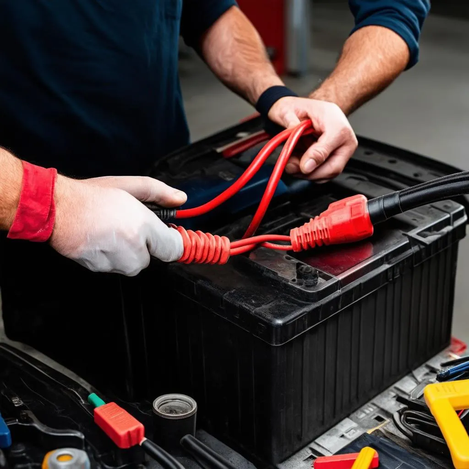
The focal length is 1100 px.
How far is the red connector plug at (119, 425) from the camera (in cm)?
111.6
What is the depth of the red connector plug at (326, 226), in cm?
123.6
